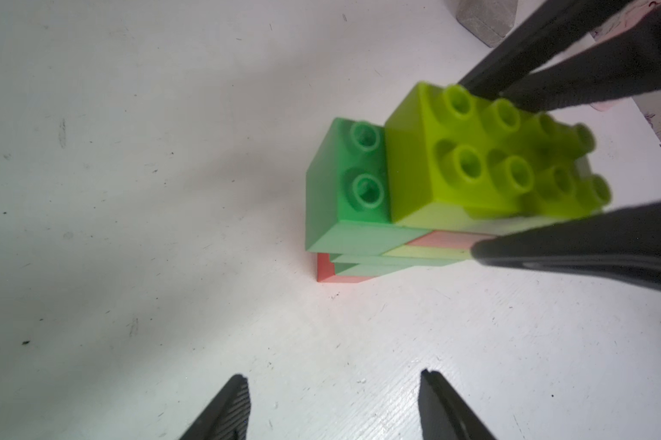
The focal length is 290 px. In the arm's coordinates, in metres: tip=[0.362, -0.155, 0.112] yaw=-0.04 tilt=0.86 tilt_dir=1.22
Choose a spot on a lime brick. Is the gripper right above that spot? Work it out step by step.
Lime brick: pixel (467, 161)
Going straight down, the gripper lands at: (286, 360)
Gap right in the image ~ 0.018 m
Gap up in the image ~ 0.055 m
Image right, in the arm's axes = (cos(yaw), sin(yaw)) = (cos(-0.04), sin(-0.04)) = (0.999, -0.040)
Image up, in the arm's axes = (-sin(yaw), cos(yaw)) = (0.040, 0.999)
Move = gap right * image right + gap up * image up = 0.018 * (0.999, -0.040) + 0.055 * (0.040, 0.999) = (0.020, 0.054) m
New position = tip + move = (0.362, -0.155) + (0.020, 0.054) = (0.382, -0.101) m
Length of the move = sqrt(0.020**2 + 0.054**2) = 0.058 m
Lined up (within 0.02 m)? 0.058 >= 0.02, so no
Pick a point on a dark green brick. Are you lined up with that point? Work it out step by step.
Dark green brick: pixel (346, 183)
Going straight down, the gripper lands at: (286, 360)
Gap right in the image ~ -0.009 m (measured in the arm's xy plane; from this camera angle, the point appears right of the landing spot)
Gap up in the image ~ 0.053 m
Image right, in the arm's axes = (cos(yaw), sin(yaw)) = (cos(-0.04), sin(-0.04)) = (0.999, -0.040)
Image up, in the arm's axes = (-sin(yaw), cos(yaw)) = (0.040, 0.999)
Move = gap right * image right + gap up * image up = -0.009 * (0.999, -0.040) + 0.053 * (0.040, 0.999) = (-0.007, 0.053) m
New position = tip + move = (0.362, -0.155) + (-0.007, 0.053) = (0.355, -0.102) m
Length of the move = sqrt((-0.007)**2 + 0.053**2) = 0.053 m
Lined up (within 0.02 m)? 0.053 >= 0.02, so no
